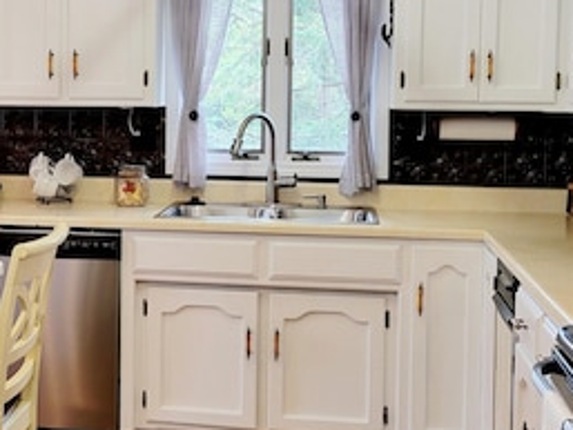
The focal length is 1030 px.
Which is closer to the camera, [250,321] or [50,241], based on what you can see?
[50,241]

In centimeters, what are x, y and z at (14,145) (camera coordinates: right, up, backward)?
(-119, 30, -438)

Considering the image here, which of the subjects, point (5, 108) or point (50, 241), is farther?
point (5, 108)

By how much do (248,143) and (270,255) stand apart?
0.74m

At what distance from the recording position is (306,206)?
4.26 m

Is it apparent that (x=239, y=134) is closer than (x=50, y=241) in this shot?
No

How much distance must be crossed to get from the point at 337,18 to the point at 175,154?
0.87m

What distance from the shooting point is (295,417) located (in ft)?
12.6

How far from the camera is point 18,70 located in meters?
4.07

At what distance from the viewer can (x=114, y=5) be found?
401cm

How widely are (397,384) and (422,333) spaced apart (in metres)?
0.21

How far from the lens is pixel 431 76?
157 inches

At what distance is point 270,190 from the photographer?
418 cm

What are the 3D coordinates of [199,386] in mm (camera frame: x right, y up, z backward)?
(-328, -638, -3864)

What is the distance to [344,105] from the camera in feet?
14.1

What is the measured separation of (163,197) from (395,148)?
3.20ft

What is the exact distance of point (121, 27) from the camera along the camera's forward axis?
4.02 metres

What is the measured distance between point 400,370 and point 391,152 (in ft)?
3.08

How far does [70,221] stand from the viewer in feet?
12.3

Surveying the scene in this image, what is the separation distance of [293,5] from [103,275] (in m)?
1.39

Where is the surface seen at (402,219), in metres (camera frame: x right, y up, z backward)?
(0.43, -0.01, -3.97)
